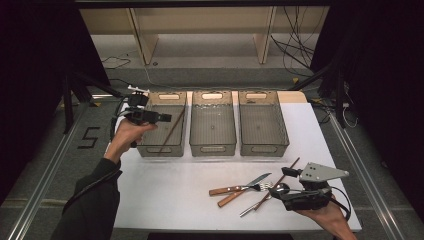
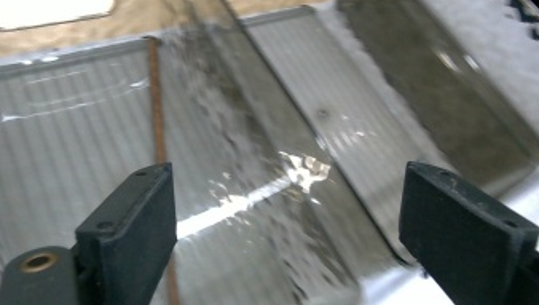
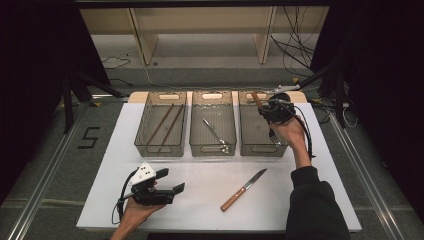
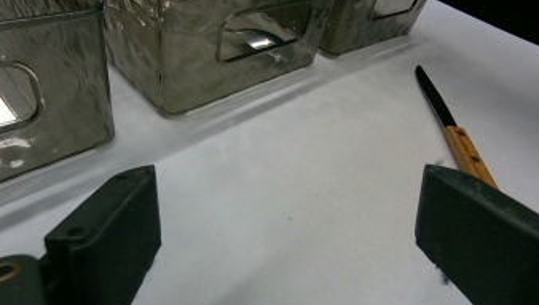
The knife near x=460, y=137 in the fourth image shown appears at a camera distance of 25 centimetres.
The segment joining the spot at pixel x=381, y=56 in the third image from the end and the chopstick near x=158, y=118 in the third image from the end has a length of 23 centimetres.
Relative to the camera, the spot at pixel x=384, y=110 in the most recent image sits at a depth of 28 centimetres.
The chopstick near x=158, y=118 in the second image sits 27 centimetres from the camera.
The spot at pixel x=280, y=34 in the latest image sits 32 centimetres from the camera.
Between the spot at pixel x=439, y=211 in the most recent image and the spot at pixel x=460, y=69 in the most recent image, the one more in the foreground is the spot at pixel x=439, y=211 in the most recent image.
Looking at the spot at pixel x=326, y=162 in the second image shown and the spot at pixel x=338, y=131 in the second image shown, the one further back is the spot at pixel x=338, y=131 in the second image shown.
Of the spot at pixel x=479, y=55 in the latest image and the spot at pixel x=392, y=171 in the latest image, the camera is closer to the spot at pixel x=392, y=171 in the latest image.
